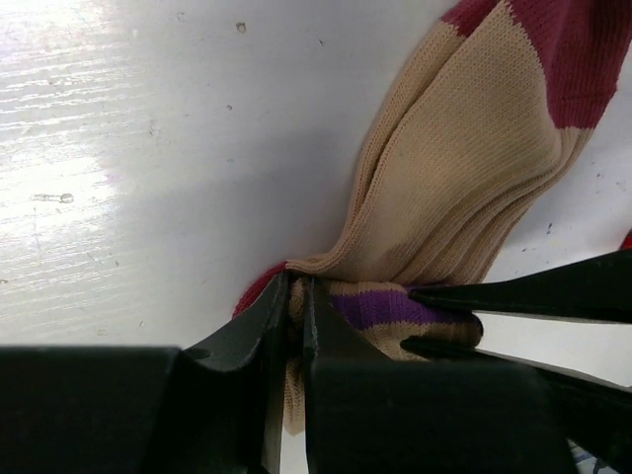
**Question:** am i right that the spot at (503, 46) is further from camera than the spot at (177, 34)
(yes/no)
**Answer:** Yes.

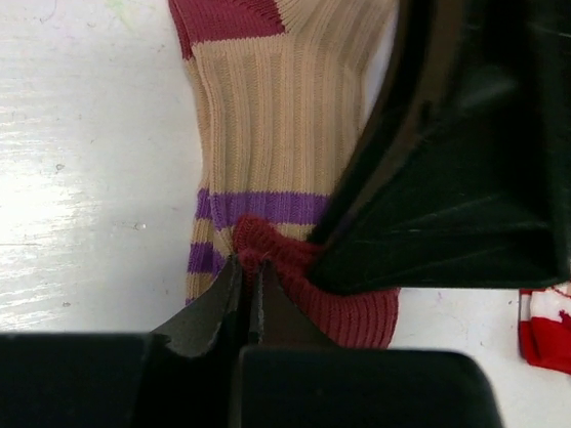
**Question:** am i right that the spot at (277, 426) is further from camera than the spot at (195, 72)
(yes/no)
**Answer:** No.

